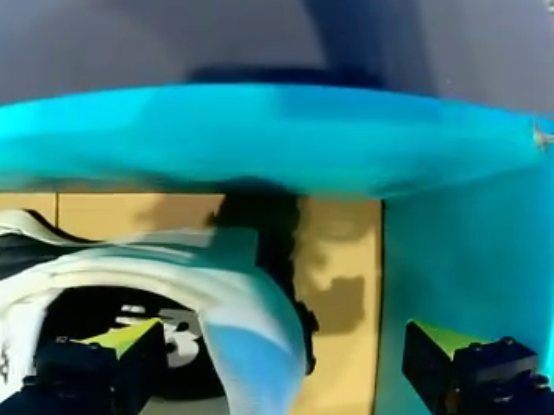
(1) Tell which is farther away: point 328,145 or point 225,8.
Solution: point 225,8
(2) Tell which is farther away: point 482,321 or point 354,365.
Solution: point 354,365
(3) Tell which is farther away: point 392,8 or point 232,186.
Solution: point 392,8
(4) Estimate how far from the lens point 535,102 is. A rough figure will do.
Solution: 22 centimeters
